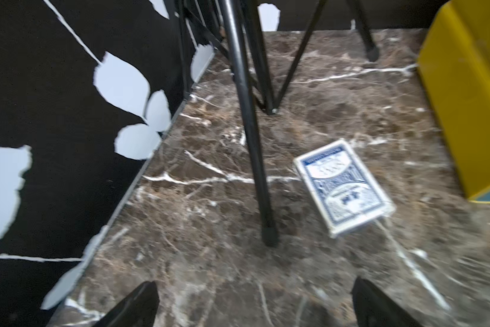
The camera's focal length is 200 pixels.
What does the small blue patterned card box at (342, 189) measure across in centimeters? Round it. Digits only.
7
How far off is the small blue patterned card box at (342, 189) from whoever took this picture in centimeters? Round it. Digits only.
21
